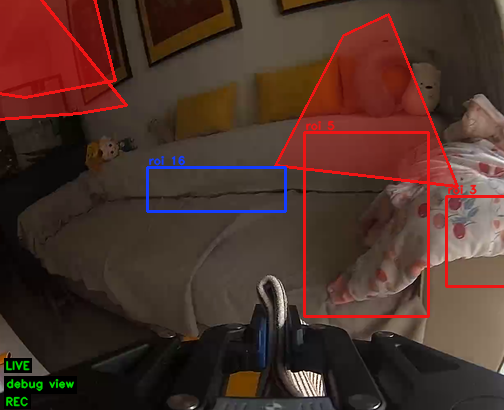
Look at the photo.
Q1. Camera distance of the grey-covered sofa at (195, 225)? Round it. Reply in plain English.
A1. The camera sees the grey-covered sofa at (195, 225) at a depth of 4 ft.

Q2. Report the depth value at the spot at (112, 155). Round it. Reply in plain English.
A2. The spot at (112, 155) lies at roughly 7 ft from the camera.

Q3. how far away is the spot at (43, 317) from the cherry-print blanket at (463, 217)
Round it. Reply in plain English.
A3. The cherry-print blanket at (463, 217) and the spot at (43, 317) are 7 ft apart.

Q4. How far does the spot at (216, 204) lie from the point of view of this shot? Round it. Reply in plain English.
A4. The spot at (216, 204) appears at a camera distance of 4 ft.

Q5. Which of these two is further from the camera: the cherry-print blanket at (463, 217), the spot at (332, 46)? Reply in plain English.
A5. Of the two, the cherry-print blanket at (463, 217) and the spot at (332, 46), the farther is the spot at (332, 46).

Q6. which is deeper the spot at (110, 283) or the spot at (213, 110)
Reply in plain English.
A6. Of the spot at (110, 283) and the spot at (213, 110), the camera is farther from the spot at (213, 110).

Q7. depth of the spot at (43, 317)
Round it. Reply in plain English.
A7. In camera coordinates, the spot at (43, 317) has a depth of 5 ft.

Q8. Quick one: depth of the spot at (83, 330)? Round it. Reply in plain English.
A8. From the viewpoint of this photo, the spot at (83, 330) is 5 ft away.

